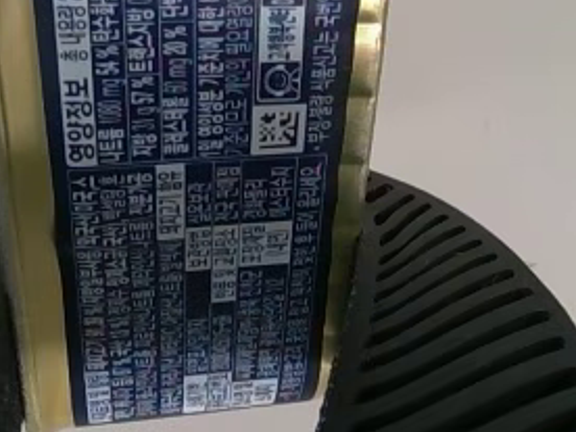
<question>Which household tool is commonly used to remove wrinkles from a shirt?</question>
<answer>A clothes iron.</answer>
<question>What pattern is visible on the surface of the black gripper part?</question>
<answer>It has a row of parallel, slightly curved ridges separated by slots.</answer>
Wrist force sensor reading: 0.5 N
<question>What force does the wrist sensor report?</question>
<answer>0.5 N</answer>
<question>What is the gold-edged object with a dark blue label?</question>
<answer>A metal can.</answer>
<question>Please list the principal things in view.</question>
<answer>A labelled container, a black gripper part and a pale surface.</answer>
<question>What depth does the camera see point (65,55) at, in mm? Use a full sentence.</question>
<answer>Point (65,55) is at a depth of 83 mm.</answer>
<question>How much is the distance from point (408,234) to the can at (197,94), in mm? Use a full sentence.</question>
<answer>The vector from point (408,234) to the can at (197,94) has a length of 35 mm.</answer>
